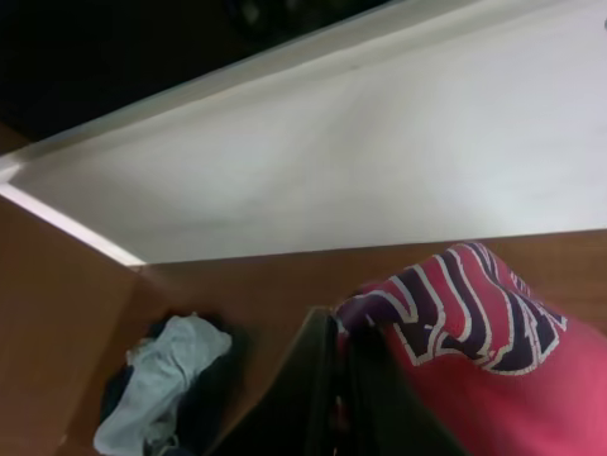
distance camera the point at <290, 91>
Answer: 48.8 cm
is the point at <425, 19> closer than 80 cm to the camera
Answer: yes
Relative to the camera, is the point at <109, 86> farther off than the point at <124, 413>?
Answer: yes
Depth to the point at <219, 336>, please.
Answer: 76.5 cm
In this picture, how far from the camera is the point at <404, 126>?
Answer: 48.5 cm
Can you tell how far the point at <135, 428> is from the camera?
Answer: 68.3 cm
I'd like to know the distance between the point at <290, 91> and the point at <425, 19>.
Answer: 17.4 cm
